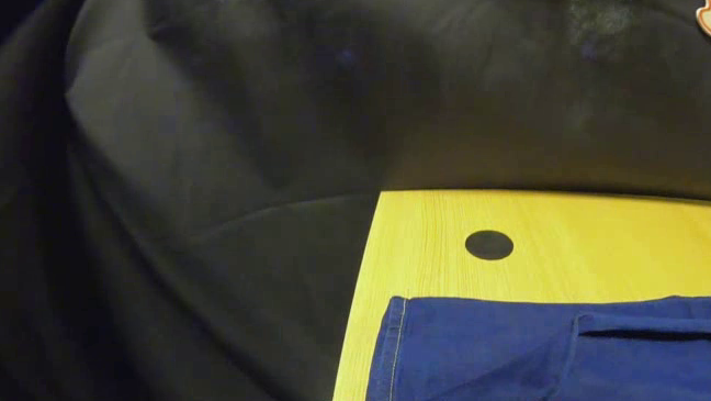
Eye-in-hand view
The real-world distance between point (x=296, y=219) and point (x=223, y=80) is approximately 24.7 cm.
In this image, the depth of point (x=223, y=80) is roughly 38.9 cm.
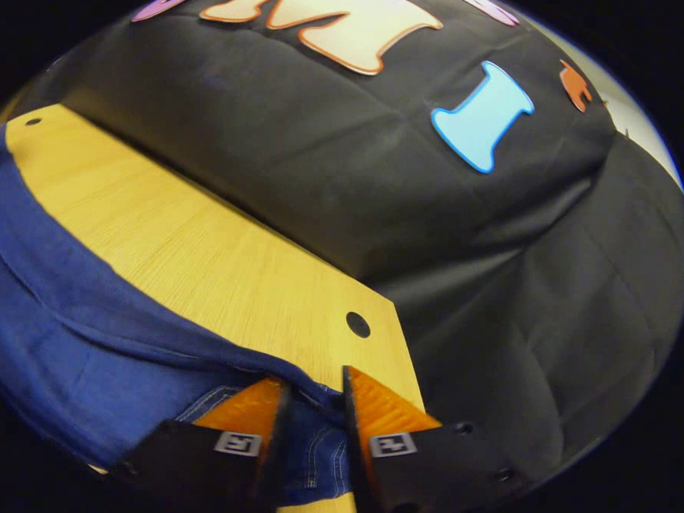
The real-world distance between point (x=324, y=150) and point (x=325, y=204) is approximately 10.2 cm.
In this image, the depth of point (x=377, y=292) is roughly 54.2 cm.
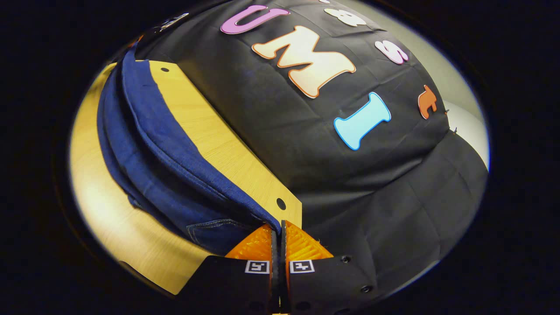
The real-world distance between point (x=234, y=166) and point (x=371, y=113) is approximately 59.9 cm.
In this image, the depth of point (x=234, y=166) is roughly 44.0 cm.
